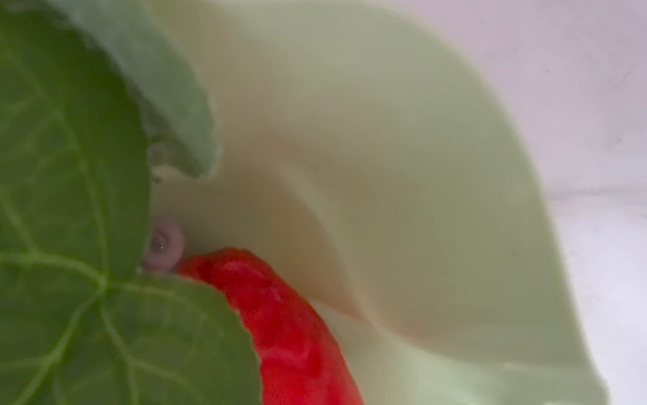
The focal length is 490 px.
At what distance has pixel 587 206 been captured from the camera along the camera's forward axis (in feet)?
0.508

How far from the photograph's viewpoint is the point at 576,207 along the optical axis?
154 mm

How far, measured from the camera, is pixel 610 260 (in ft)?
0.543

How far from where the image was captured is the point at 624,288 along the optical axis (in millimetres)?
172

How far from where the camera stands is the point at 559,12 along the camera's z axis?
13.0cm

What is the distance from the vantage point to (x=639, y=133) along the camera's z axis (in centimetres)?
15.0

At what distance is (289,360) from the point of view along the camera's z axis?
9.1 centimetres
